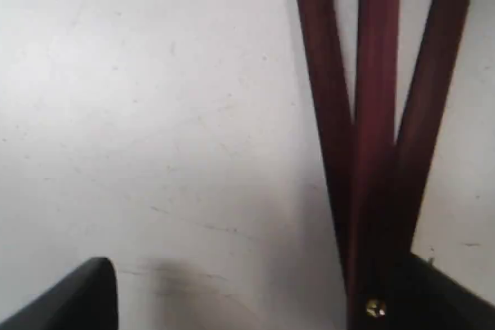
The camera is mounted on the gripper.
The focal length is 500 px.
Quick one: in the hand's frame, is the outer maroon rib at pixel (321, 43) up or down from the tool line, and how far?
up 0.054 m

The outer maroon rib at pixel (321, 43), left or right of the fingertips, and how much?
right 0.021 m

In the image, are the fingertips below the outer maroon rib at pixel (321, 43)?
yes

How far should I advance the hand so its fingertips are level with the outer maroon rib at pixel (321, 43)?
0.048 m

